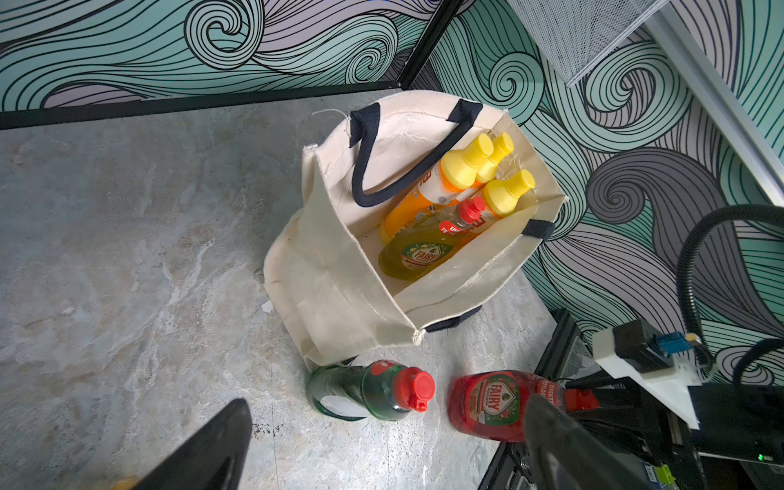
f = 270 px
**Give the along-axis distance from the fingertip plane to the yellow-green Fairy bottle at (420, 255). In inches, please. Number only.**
12.8

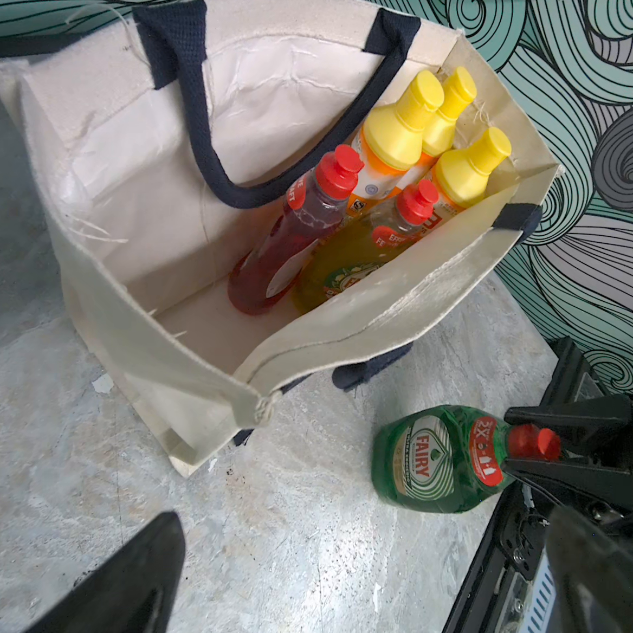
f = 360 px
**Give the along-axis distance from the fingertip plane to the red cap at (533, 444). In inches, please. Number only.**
5.4

